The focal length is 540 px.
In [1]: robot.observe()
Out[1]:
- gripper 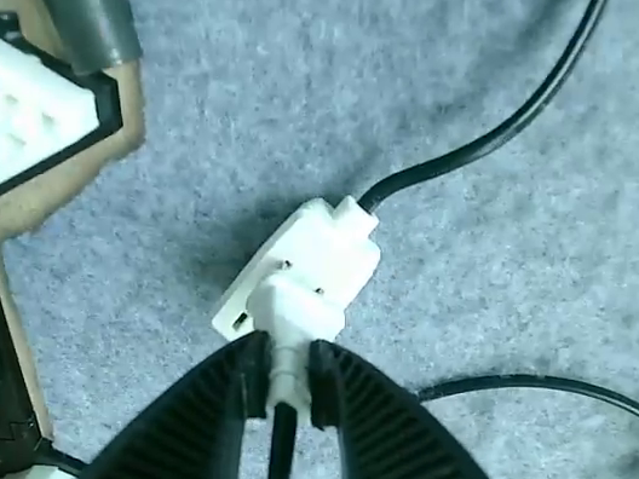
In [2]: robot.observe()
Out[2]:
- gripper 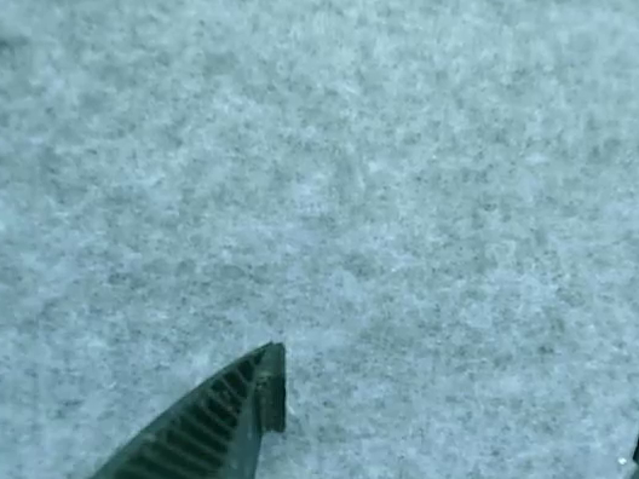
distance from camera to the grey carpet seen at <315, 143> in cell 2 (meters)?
I'd say 0.131 m.
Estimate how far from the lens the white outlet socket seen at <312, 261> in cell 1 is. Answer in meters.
Approximately 0.145 m.
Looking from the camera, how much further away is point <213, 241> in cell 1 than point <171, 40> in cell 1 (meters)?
by 0.027 m
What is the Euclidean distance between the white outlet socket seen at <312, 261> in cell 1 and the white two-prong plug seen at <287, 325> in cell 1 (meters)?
approx 0.020 m
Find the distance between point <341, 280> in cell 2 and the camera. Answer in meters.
0.129 m from the camera.
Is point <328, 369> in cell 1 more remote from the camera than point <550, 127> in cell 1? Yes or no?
no
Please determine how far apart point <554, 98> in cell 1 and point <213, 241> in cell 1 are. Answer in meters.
Around 0.105 m, point to point.
